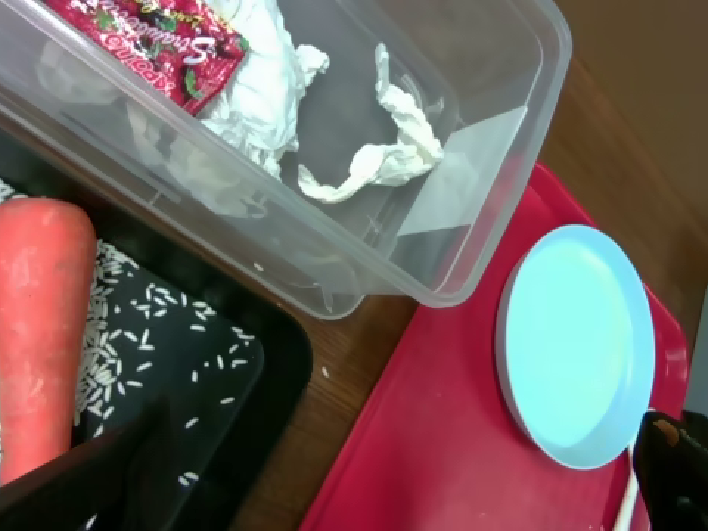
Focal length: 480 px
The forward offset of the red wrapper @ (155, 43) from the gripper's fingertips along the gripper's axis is 17.1 centimetres.
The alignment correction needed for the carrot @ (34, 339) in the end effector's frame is 13.6 centimetres left and 2.8 centimetres down.
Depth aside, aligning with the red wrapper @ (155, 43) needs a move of 11.6 centimetres left and 6.9 centimetres up.
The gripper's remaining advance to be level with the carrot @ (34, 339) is 7.3 centimetres.
